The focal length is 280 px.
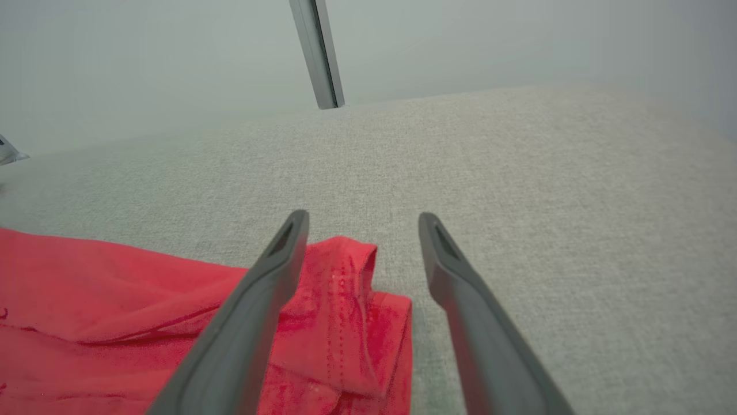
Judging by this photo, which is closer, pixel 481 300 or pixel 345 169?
pixel 481 300

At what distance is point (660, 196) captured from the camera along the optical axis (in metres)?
0.174

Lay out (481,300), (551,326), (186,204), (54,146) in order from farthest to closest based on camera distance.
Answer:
1. (54,146)
2. (186,204)
3. (551,326)
4. (481,300)

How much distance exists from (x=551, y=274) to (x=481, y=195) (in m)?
0.067

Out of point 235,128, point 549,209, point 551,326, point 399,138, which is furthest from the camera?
point 235,128

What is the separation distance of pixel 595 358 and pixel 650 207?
0.378ft

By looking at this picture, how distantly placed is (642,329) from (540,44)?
22.93 inches

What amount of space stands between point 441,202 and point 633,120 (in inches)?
8.45

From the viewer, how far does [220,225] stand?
0.670 ft

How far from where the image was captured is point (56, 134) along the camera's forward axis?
742 mm

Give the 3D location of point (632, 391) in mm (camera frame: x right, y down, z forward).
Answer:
(108, 76, 106)

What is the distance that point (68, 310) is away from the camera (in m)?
0.159

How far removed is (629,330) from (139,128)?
0.956m

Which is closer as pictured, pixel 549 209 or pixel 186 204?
pixel 549 209

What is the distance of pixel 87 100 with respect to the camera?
66.7 cm

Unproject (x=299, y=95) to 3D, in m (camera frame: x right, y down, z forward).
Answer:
(-0.149, -0.244, 0.627)

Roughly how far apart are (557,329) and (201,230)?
0.227m

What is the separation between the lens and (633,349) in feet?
0.382

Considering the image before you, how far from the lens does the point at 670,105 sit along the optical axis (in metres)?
0.261

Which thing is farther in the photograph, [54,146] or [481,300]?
[54,146]

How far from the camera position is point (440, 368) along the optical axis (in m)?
0.123

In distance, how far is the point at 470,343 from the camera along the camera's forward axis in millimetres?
63

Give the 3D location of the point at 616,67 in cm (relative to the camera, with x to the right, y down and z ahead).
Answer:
(50.1, -27.4, 53.7)
